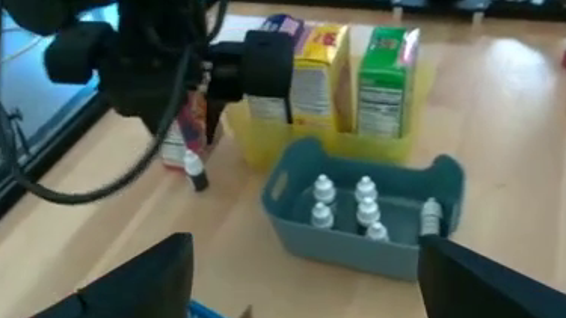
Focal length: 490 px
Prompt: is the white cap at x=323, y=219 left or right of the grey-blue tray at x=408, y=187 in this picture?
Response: left

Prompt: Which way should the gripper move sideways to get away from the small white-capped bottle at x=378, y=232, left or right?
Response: left

